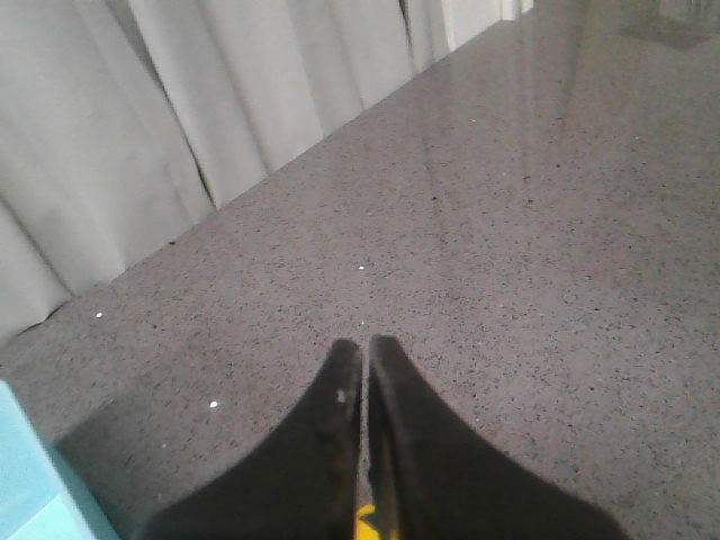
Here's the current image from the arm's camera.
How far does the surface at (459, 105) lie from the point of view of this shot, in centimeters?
68.5 centimeters
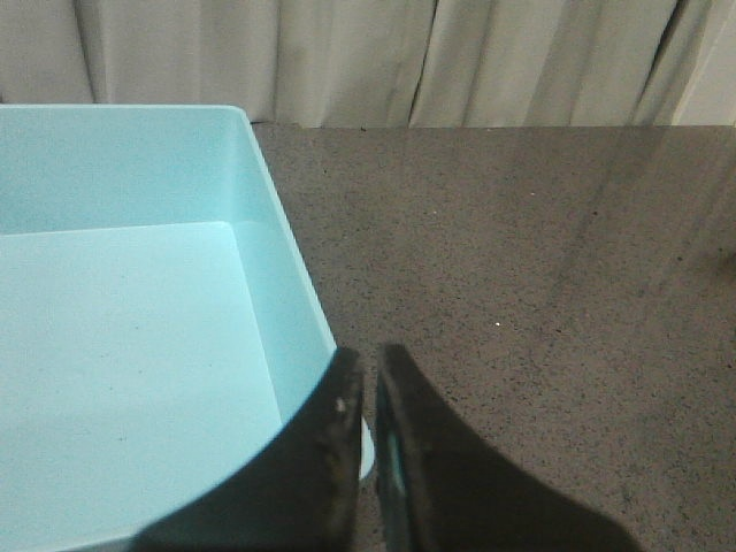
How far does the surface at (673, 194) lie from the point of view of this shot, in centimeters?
66.4 centimeters
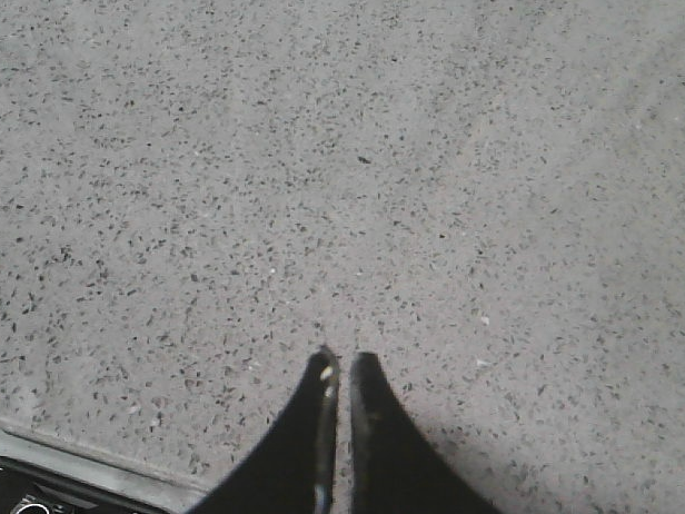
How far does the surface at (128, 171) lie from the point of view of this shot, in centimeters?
24.8 centimeters
